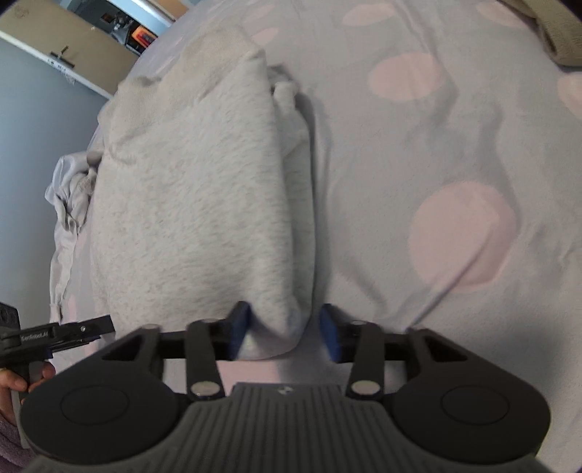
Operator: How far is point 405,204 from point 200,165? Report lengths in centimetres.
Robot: 15.6
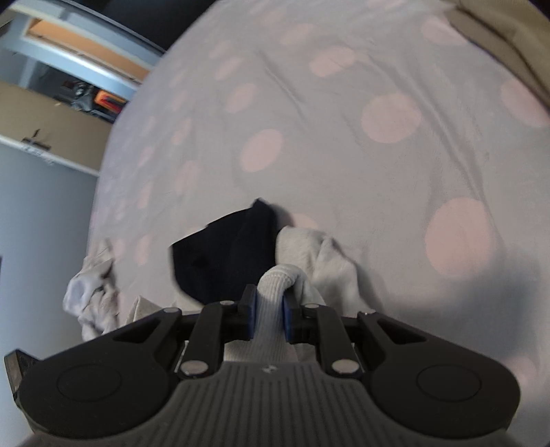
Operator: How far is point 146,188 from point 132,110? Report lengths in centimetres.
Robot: 66.4
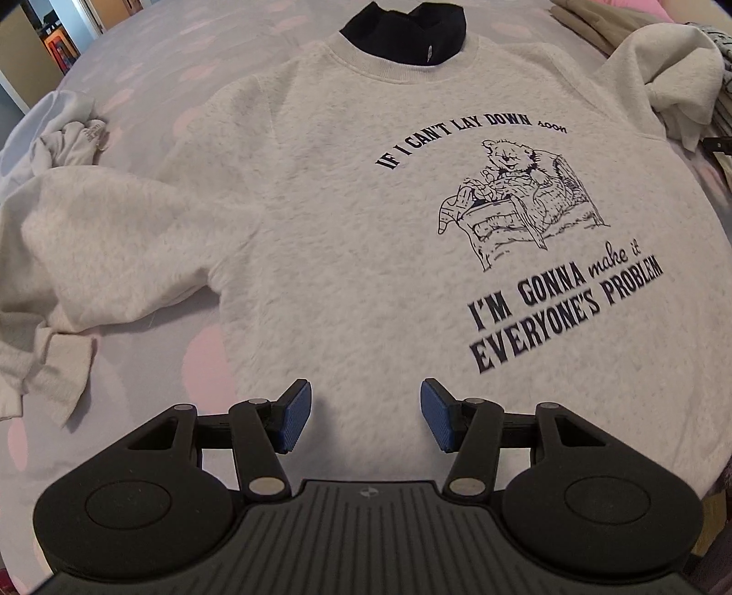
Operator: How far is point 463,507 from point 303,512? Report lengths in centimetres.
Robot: 3.1
